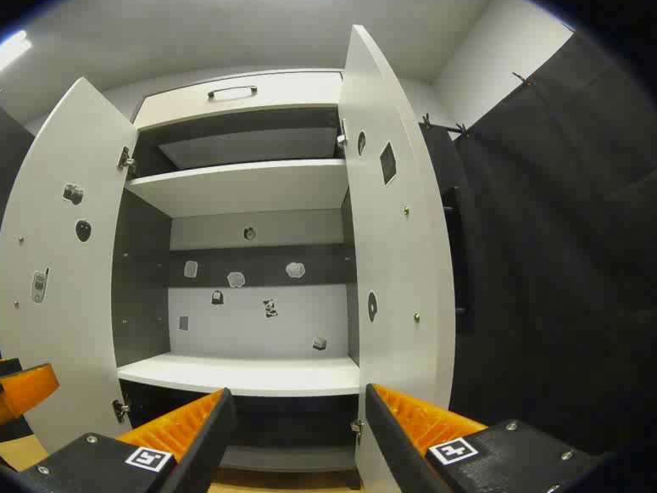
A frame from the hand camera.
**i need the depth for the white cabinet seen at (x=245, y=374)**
471 millimeters

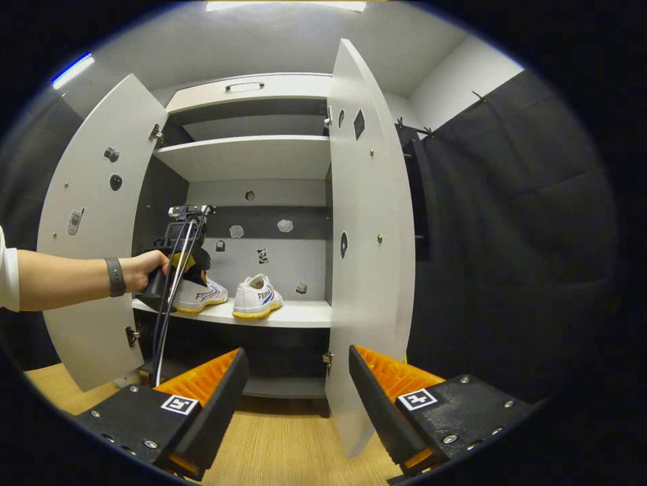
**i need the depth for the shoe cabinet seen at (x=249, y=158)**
541 millimeters

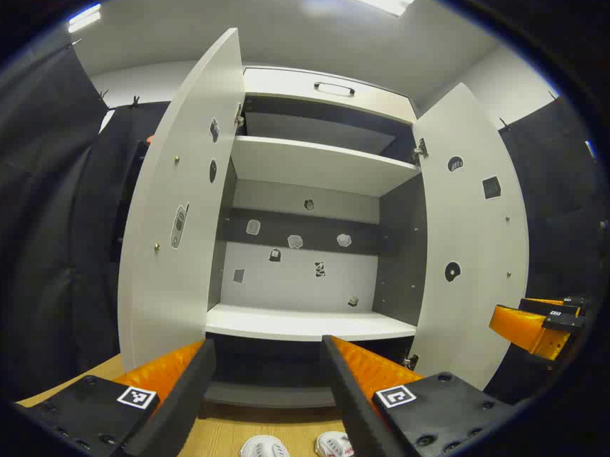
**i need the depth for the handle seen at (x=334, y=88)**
525 millimeters

